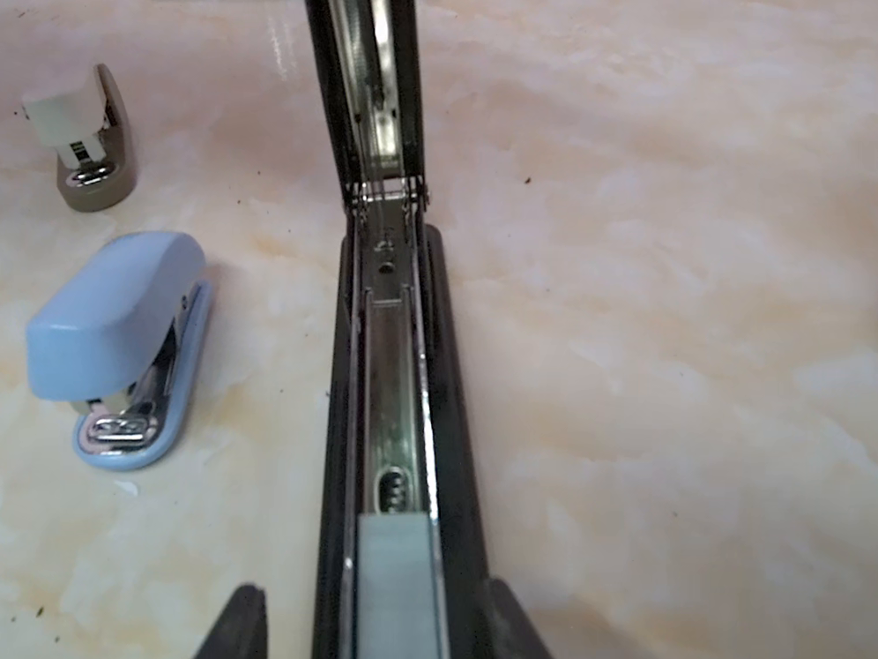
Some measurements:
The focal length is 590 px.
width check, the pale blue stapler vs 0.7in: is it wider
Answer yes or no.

yes

